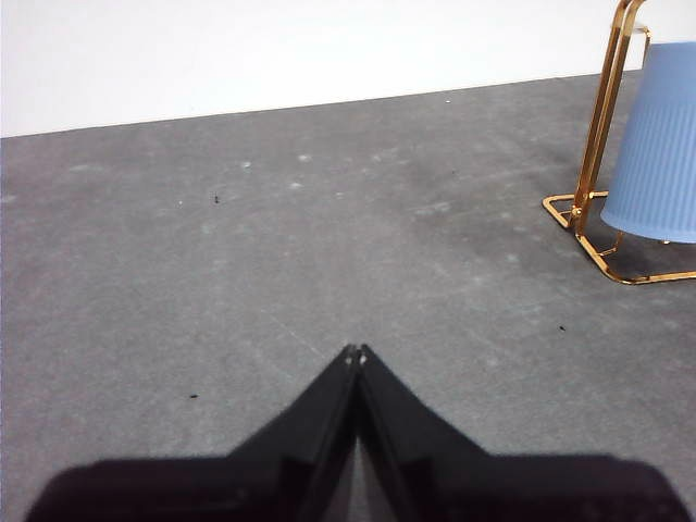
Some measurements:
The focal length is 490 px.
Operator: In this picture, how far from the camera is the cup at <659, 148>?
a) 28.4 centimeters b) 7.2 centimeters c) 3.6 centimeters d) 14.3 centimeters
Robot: a
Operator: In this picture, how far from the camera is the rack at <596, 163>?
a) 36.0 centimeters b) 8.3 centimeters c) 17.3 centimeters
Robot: a
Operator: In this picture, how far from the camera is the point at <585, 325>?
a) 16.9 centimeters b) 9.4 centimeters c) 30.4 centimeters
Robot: c
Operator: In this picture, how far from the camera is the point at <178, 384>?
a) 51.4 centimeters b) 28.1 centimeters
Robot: b
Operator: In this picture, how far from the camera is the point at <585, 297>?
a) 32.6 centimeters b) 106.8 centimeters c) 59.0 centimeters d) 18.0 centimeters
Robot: a
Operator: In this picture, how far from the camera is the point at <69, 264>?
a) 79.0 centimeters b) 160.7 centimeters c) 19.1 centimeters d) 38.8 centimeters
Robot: d
